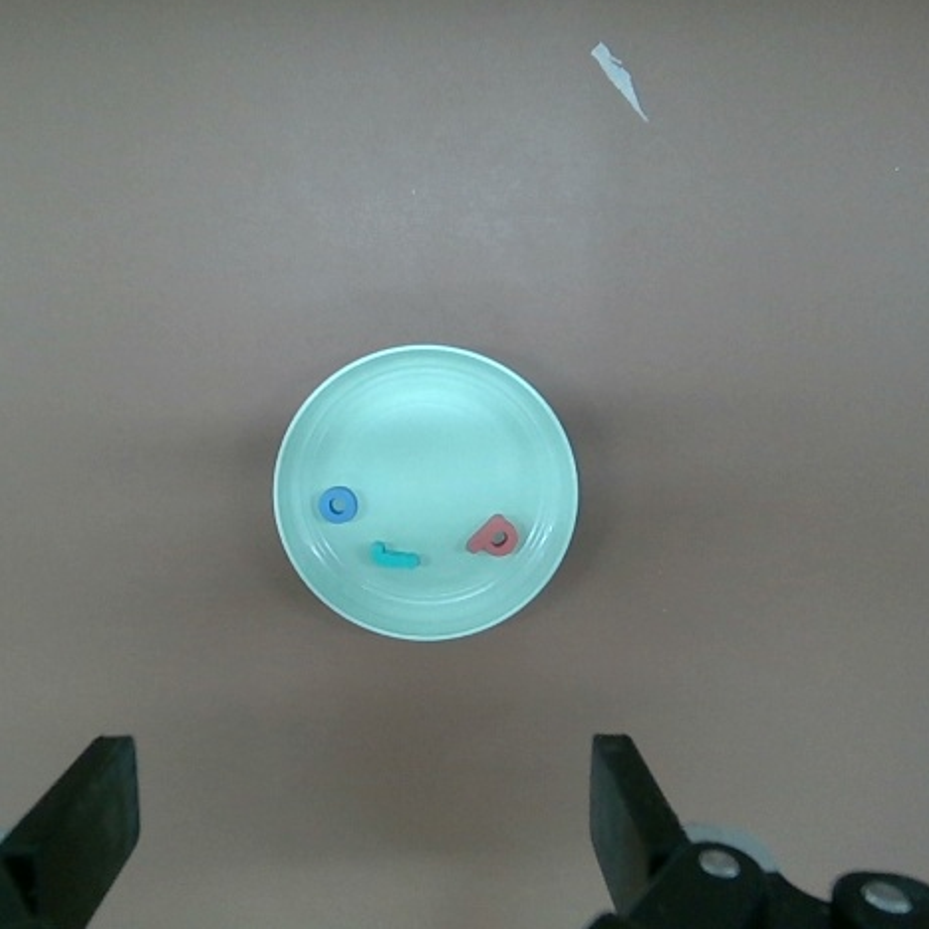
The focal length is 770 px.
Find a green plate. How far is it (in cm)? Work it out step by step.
Pixel: (441, 443)
Opposite edges: (274, 493), (576, 493)
Span in the image = 576 − 274 = 302 px
Real span ≈ 19.6 cm
Depth = focal length × real span / span in the image = 770 × 19.6 / 302 = 50.0 cm
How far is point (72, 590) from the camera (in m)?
0.546
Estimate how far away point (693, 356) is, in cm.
50.3
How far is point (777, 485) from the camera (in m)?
0.519
